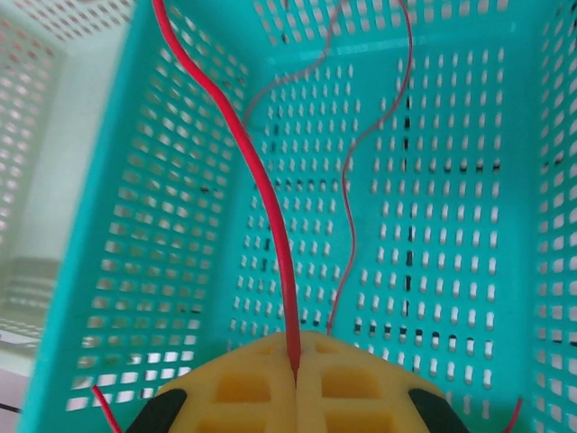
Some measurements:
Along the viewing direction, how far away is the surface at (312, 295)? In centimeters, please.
I'd estimate 23.7 cm.

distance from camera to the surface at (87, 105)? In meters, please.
Its depth is about 0.388 m.

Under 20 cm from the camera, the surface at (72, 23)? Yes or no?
no

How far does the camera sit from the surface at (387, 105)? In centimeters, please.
It's roughly 24.7 cm from the lens.

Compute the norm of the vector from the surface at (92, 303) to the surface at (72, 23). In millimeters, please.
Around 341 mm, point to point.

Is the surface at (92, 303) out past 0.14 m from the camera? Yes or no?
yes

